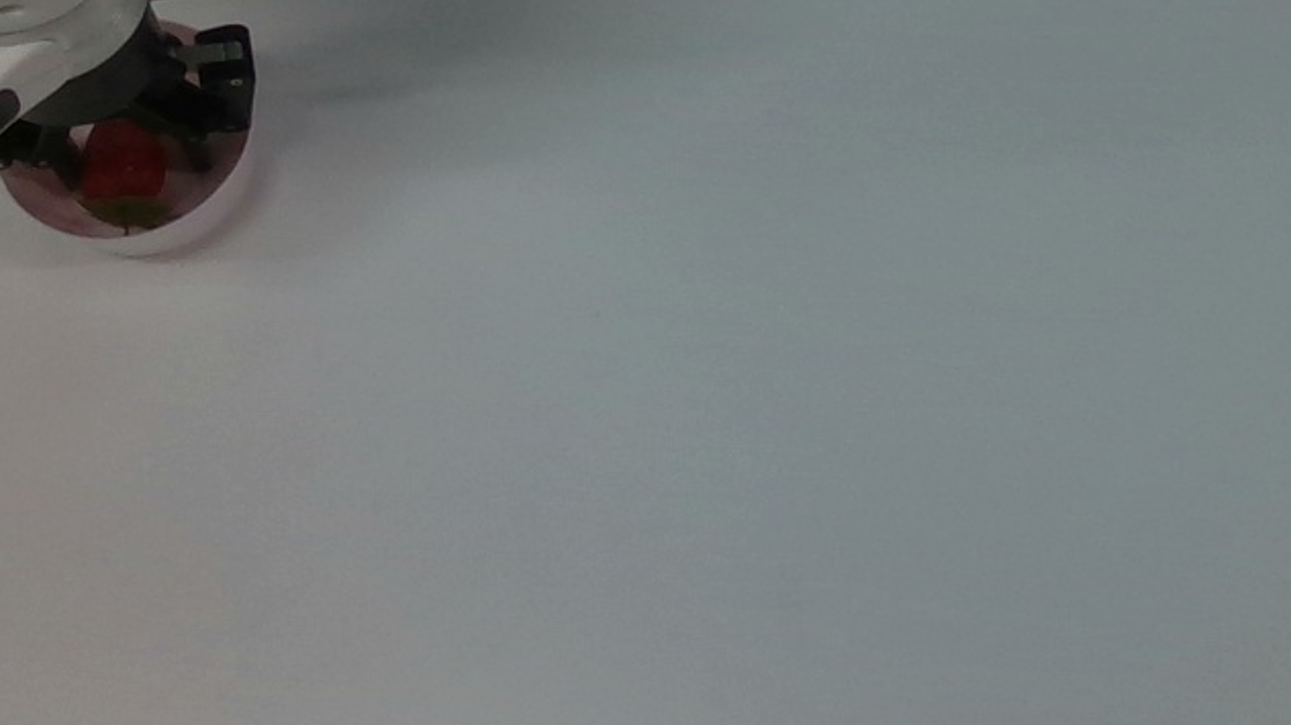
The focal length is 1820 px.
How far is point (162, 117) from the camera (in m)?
0.829
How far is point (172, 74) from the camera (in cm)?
80.6
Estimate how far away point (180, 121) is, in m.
0.844
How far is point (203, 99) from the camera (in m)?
0.865
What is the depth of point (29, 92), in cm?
70.5
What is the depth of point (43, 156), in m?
0.844
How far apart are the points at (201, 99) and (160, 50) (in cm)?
8.3
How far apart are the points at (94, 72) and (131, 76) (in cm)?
2.4
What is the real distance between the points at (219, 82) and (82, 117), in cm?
7.5
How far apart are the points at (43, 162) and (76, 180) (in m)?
0.035
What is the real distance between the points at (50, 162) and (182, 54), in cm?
9.7
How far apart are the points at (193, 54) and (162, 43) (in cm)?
2.6
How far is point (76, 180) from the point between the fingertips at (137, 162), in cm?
3.1
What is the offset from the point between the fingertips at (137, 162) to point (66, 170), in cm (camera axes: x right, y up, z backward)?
-2.1, -0.4, 3.3
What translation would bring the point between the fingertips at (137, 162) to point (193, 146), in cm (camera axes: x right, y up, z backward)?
3.7, 0.8, 2.6
